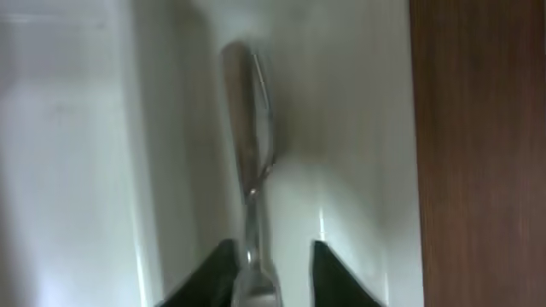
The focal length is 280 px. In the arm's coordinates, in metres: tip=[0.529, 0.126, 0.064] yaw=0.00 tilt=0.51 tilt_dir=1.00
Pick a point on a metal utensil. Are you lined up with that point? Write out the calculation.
Metal utensil: at (246, 128)
Where the gripper would land: (238, 214)
Error right in the image ≈ 0.004 m
Error up in the image ≈ 0.048 m
Image right, in the arm's axes = (cos(yaw), sin(yaw)) = (cos(0.00), sin(0.00)) = (1.000, 0.000)
Image up, in the arm's axes = (-sin(yaw), cos(yaw)) = (0.000, 1.000)
Move = error right × image right + error up × image up = 0.004 × (1.000, 0.000) + 0.048 × (0.000, 1.000) = (0.004, 0.048) m
Target = tip + move = (0.529, 0.126) + (0.004, 0.048) = (0.533, 0.174) m
Distance to move = √(0.004² + 0.048²) = 0.048 m
Lined up (within 0.02 m)? 0.048 ≥ 0.02, so no
